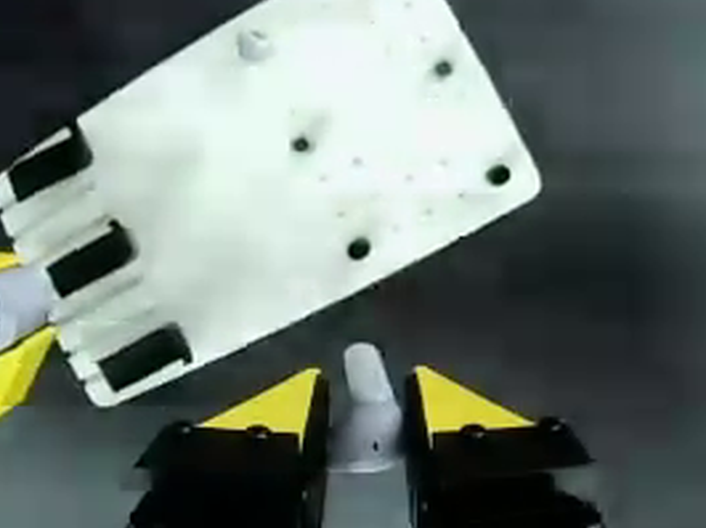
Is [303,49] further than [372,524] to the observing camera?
No

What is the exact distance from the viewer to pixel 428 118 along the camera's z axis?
0.28 m

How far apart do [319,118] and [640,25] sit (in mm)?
187

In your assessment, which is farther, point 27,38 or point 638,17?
point 27,38

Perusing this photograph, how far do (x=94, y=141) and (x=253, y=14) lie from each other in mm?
118

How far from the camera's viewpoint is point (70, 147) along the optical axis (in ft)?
0.90

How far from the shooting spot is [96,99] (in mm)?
300

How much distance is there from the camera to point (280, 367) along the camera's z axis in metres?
0.32

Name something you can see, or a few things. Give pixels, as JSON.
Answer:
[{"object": "small grey-white earbud", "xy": [362, 420]}]

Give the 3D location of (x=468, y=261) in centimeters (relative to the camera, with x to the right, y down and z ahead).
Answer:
(6.1, -0.1, 29.4)

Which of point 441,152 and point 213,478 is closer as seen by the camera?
point 213,478

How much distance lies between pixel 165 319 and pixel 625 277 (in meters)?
0.26

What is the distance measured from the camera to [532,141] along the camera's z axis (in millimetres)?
280

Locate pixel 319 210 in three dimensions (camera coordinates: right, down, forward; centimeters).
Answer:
(-1.7, -2.7, 29.1)

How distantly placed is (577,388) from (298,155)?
0.670 ft

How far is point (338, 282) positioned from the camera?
0.30m

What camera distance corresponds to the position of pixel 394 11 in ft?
0.89

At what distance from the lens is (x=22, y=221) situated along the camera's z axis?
0.31m
